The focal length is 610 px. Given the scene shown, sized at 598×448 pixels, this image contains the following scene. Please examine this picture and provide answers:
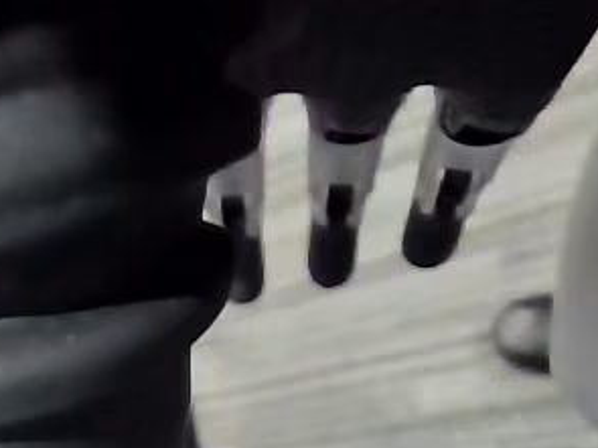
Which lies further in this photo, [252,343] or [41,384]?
[252,343]

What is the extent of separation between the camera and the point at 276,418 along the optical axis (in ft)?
2.21

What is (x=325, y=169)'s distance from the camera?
149 millimetres

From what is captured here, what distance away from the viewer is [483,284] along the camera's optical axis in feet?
1.96

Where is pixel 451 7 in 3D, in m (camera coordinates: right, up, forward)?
(0.017, 0.023, 0.074)

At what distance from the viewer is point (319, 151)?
5.66 inches

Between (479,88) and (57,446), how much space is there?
7.8cm

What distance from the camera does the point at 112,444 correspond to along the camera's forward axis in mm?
63

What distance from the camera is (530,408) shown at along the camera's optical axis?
55.6 centimetres

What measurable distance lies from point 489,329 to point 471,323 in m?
0.02

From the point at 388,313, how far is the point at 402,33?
0.57 meters

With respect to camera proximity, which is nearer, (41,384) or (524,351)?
(41,384)

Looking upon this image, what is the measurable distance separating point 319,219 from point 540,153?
1.555 ft

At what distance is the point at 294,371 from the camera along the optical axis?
2.207 ft

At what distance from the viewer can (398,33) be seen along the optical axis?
7.8 cm

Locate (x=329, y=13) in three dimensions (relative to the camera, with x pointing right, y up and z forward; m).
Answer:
(0.003, 0.021, 0.067)

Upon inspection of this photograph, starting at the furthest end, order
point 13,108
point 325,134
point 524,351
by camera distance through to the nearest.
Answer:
point 524,351 > point 325,134 > point 13,108

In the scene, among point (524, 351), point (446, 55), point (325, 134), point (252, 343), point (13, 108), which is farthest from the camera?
point (252, 343)

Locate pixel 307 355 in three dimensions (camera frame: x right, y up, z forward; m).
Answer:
(0.010, -0.146, 0.669)

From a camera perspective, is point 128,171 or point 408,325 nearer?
point 128,171

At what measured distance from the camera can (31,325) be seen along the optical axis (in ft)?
0.18

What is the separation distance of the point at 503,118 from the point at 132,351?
8.6 centimetres

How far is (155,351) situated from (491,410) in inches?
22.47
